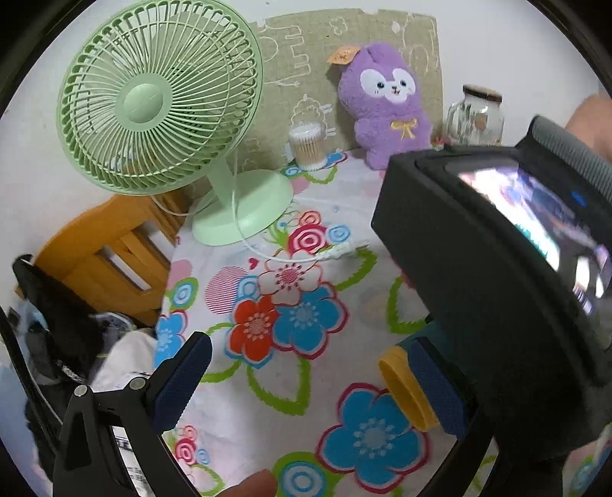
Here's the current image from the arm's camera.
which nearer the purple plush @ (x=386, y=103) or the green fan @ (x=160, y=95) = the green fan
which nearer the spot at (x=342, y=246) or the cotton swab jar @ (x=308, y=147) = the spot at (x=342, y=246)
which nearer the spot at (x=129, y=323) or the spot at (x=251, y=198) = the spot at (x=251, y=198)
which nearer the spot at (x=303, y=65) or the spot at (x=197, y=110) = the spot at (x=197, y=110)
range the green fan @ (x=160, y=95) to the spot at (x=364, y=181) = 28.9 centimetres
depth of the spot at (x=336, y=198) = 31.4 centimetres
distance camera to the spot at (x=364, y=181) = 32.8 centimetres
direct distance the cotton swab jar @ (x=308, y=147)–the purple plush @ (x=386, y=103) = 14.4 centimetres
